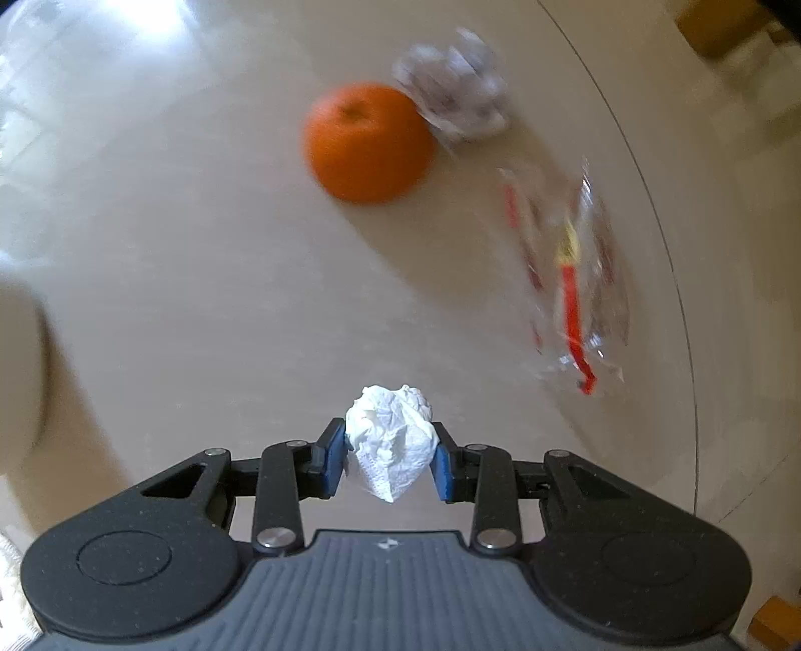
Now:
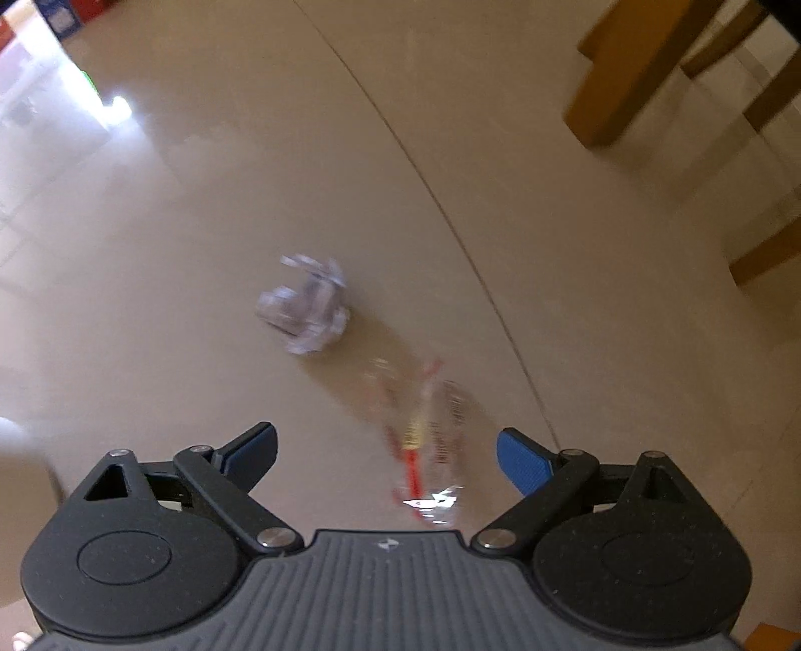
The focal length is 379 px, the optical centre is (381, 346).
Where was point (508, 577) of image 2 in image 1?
on the gripper
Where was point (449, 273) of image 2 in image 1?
[592, 99]
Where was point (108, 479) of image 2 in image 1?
on the gripper
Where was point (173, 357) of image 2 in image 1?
[246, 134]
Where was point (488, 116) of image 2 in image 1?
out of view
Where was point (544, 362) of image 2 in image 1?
[680, 217]
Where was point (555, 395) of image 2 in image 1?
[689, 256]
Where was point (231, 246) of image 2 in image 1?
[339, 26]
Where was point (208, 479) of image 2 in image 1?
on the gripper
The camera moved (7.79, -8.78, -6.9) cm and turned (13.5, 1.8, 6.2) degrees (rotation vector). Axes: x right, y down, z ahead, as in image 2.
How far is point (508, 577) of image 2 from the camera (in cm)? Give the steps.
In image 1: it moves with the camera, so can't triangulate
Estimated depth ≈ 4.8 cm
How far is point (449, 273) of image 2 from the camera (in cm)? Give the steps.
In image 1: (592, 99)
Lens distortion: too large to triangulate
Estimated depth ≈ 32.5 cm
